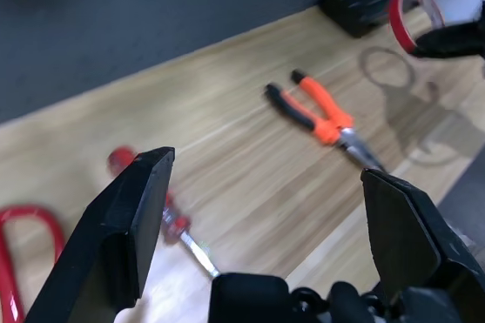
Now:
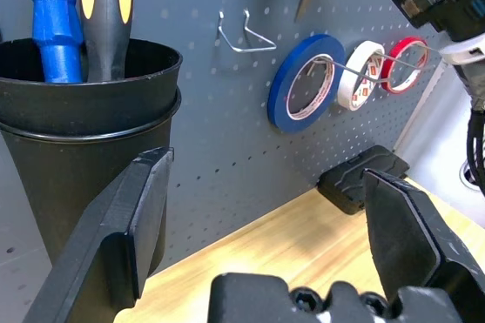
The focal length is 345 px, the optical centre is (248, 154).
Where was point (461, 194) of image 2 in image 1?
hidden
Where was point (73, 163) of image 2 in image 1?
out of view
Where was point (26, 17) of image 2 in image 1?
out of view
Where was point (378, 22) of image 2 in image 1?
out of view
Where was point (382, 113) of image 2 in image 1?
out of view
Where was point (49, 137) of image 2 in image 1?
out of view
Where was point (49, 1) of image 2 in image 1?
out of view
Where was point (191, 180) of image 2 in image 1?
out of view
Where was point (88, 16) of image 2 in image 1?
out of view
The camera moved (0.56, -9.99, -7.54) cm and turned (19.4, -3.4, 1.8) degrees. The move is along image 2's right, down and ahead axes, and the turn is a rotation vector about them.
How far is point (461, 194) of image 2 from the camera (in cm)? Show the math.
Same point in image 1: hidden, so can't triangulate
Estimated depth ≈ 104.1 cm
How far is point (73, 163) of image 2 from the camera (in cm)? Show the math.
Same point in image 1: out of view, so can't triangulate
Estimated depth ≈ 13.6 cm
